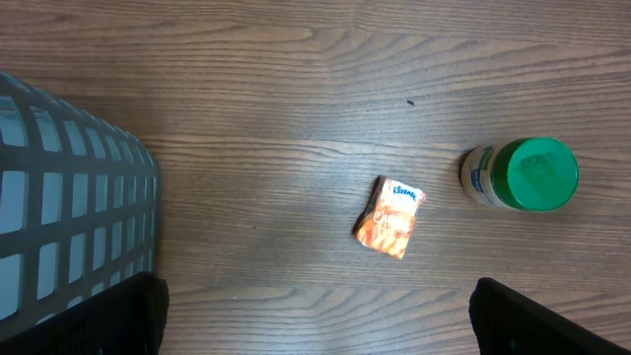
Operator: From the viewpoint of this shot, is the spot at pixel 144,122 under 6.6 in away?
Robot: no
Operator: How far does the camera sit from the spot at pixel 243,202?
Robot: 13.8 in
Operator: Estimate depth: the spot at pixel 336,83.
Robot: 13.9 in
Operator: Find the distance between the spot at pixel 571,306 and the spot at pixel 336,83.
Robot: 14.6 in
